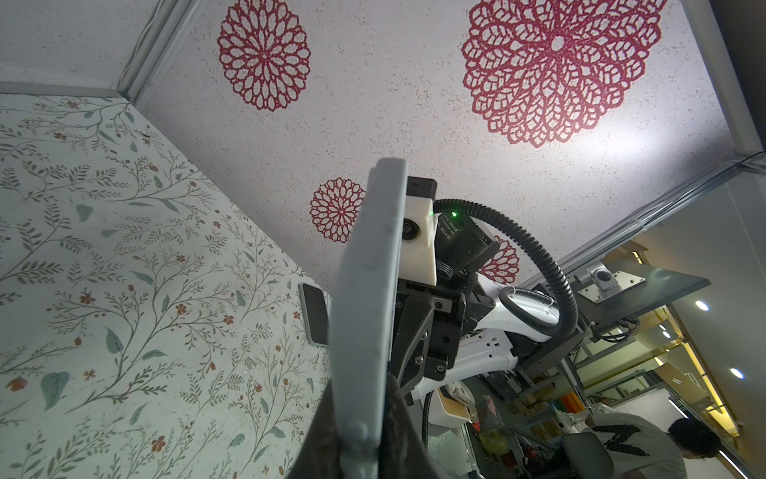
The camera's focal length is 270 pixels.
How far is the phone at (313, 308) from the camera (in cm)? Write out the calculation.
Actual size ≈ 14.4 cm
Endpoints: (310, 285), (320, 346)
Size in pixels = √((320 − 310)² + (346 − 285)²) = 62 px
Distance from the camera = focal length × actual size / size in pixels = 270 × 14.4 / 62 = 62.7 cm
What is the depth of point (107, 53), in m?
0.54
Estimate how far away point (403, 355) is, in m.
0.17
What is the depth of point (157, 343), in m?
0.36
